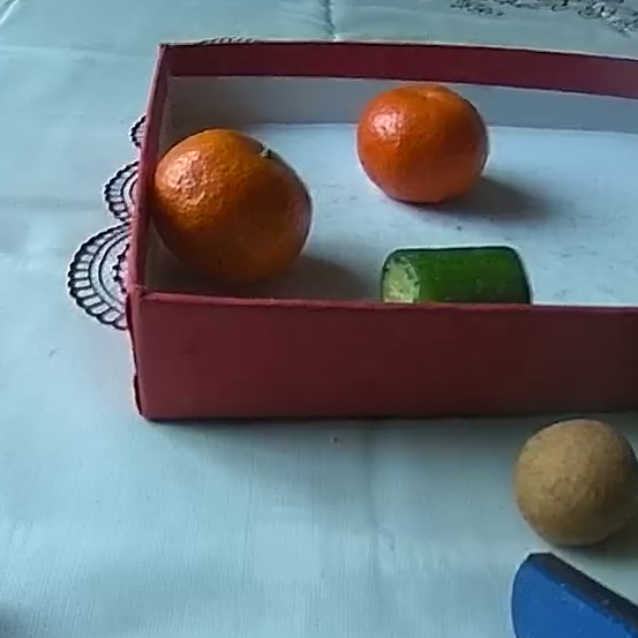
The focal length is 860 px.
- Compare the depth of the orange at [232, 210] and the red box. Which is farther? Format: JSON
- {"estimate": "red box"}
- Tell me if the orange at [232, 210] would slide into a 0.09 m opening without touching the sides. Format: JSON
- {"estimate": true}
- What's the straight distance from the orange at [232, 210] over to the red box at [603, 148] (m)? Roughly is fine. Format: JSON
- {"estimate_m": 0.20}
